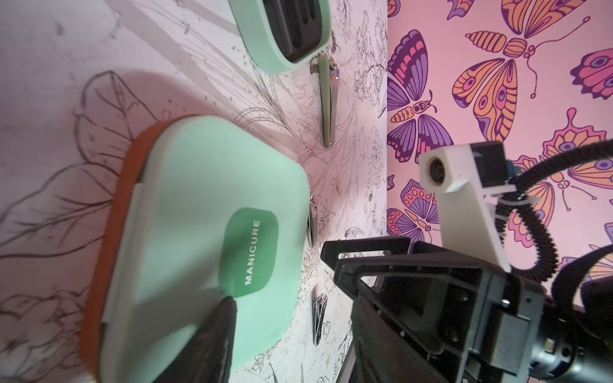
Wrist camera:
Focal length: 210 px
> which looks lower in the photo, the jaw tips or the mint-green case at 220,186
the jaw tips
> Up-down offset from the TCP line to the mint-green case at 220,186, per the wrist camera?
up by 0.047 m
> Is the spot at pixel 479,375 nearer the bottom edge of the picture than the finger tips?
yes
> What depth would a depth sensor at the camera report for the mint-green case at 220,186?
0.091 m
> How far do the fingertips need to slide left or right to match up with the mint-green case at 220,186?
left by 0.032 m
